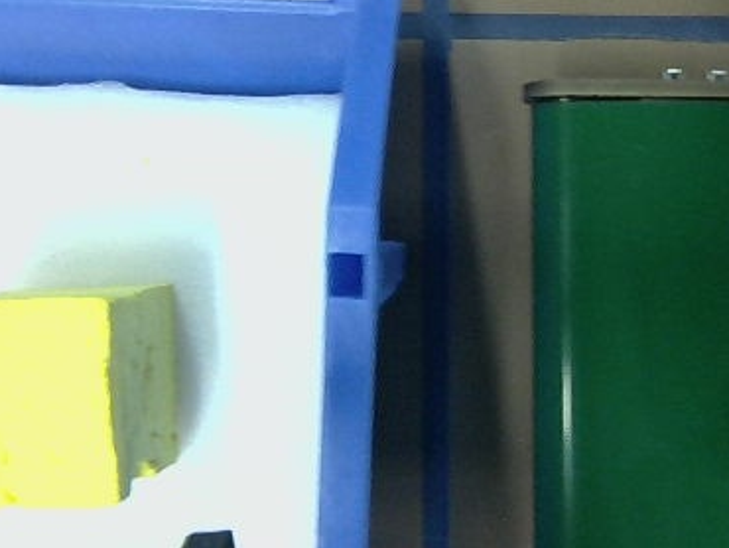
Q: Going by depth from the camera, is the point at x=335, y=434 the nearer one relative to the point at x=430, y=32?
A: Yes
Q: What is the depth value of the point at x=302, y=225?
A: In this image, the depth of the point at x=302, y=225 is roughly 0.318 metres.
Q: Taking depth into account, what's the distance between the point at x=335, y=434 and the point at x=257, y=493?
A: The segment joining the point at x=335, y=434 and the point at x=257, y=493 has a length of 0.114 metres.
